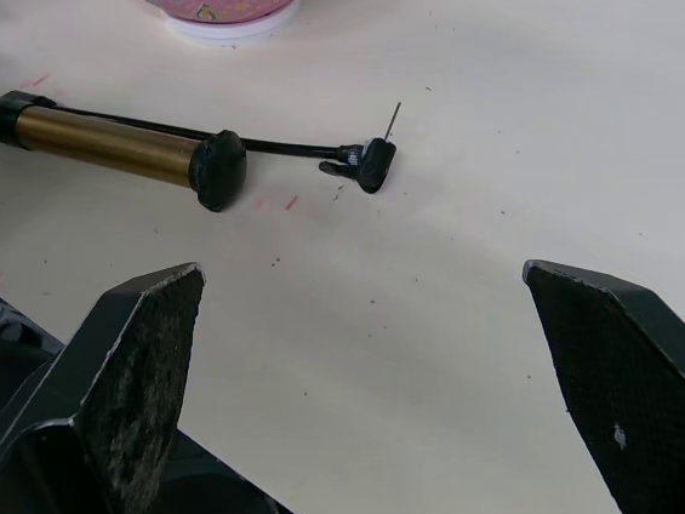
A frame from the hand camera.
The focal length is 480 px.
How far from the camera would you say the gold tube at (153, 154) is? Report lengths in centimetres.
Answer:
Depth: 25.9 cm.
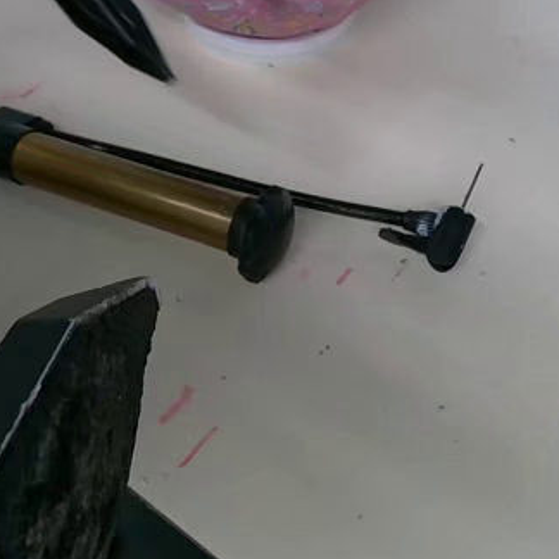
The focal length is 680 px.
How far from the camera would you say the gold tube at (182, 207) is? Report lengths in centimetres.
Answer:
Depth: 30.7 cm.
